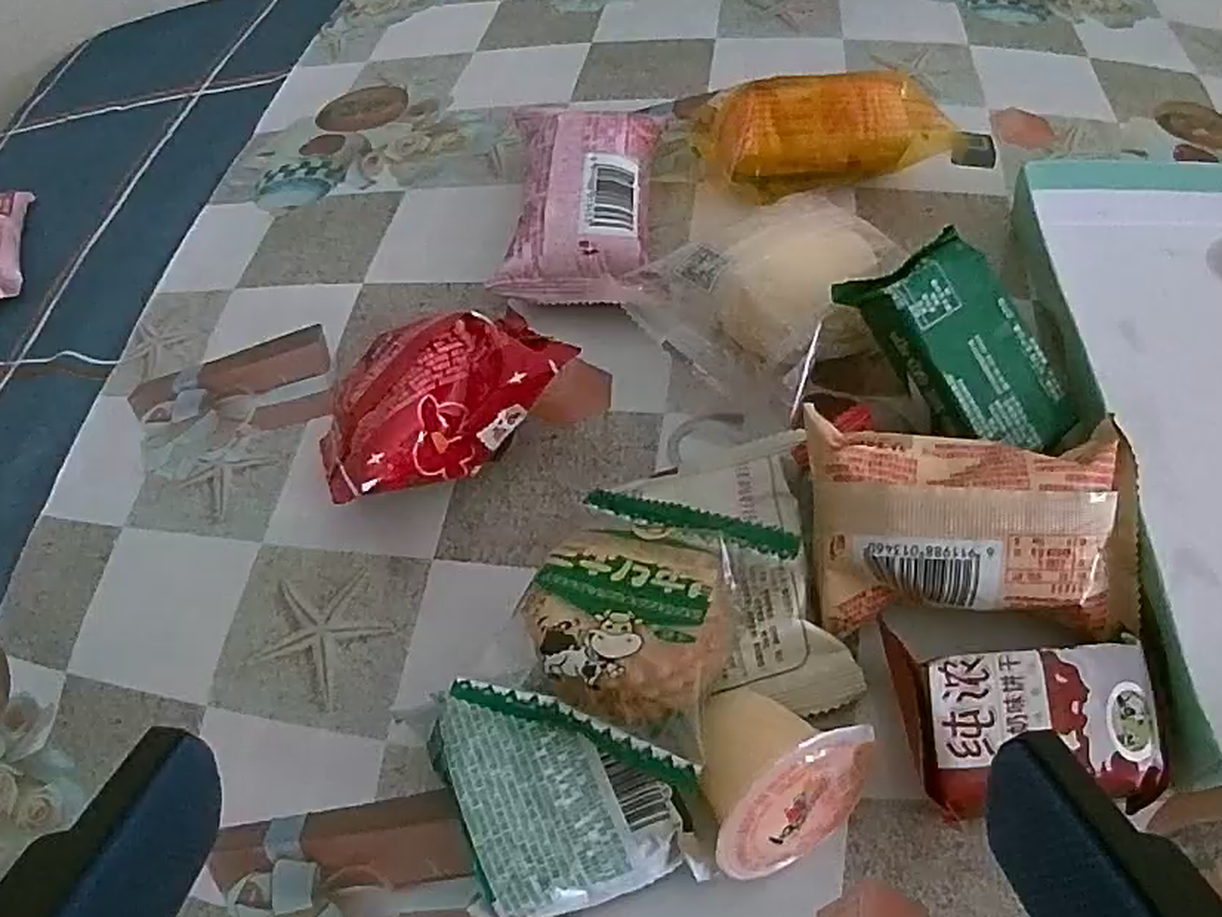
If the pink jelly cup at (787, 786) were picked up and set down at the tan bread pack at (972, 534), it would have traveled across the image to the right.
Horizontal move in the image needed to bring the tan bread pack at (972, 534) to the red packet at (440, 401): left.
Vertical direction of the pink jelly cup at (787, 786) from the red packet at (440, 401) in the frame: down
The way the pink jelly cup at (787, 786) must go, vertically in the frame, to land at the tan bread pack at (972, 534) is up.
